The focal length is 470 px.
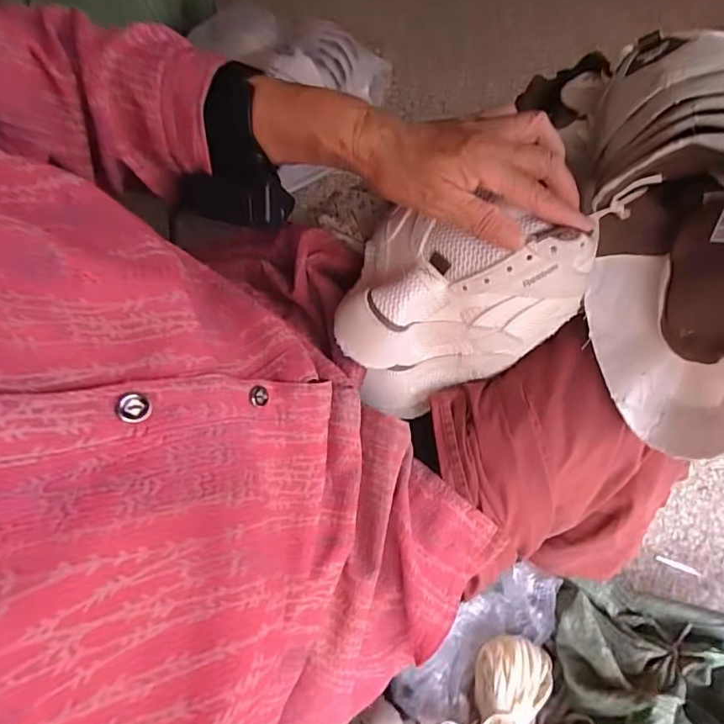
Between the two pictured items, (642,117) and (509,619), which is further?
(509,619)

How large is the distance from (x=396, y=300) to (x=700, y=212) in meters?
0.229

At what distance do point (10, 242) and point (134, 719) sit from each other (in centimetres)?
18.1

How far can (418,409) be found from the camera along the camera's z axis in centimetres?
37.7

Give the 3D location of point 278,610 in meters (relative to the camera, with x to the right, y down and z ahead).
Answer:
(-0.035, 0.113, 0.229)

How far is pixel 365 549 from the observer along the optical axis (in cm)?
31.1

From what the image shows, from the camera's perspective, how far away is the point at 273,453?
0.904 feet

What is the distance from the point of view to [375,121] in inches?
11.11

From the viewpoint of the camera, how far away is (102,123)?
0.301 meters

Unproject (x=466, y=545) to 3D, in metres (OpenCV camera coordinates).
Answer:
(0.076, 0.126, 0.324)

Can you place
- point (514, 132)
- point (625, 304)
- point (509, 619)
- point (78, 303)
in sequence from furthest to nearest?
point (509, 619), point (625, 304), point (514, 132), point (78, 303)

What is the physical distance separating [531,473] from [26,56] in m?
0.391

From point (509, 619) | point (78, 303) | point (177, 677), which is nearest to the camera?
point (177, 677)

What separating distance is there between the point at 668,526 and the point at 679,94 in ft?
2.109

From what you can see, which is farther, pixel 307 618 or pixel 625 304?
pixel 625 304

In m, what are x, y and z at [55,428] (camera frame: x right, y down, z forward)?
(-0.108, 0.023, 0.193)

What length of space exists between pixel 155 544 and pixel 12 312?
0.338 ft

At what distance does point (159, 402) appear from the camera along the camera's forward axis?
21.5 cm

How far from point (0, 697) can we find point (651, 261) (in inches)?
15.79

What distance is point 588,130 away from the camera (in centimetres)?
36.6

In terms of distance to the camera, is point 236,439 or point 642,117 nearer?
point 236,439

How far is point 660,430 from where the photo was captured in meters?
0.311

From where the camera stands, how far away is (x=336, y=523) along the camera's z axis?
0.966 feet
